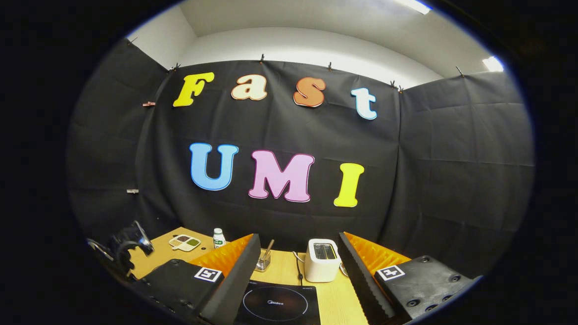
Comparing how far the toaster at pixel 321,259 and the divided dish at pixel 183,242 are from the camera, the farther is the divided dish.
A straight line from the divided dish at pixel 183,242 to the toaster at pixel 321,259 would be 712 millimetres long.
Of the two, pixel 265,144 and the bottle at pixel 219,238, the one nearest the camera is the bottle at pixel 219,238.
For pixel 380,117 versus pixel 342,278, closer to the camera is pixel 342,278.
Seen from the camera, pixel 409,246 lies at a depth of 645 millimetres.
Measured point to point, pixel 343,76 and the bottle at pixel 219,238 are 1472 millimetres apart.
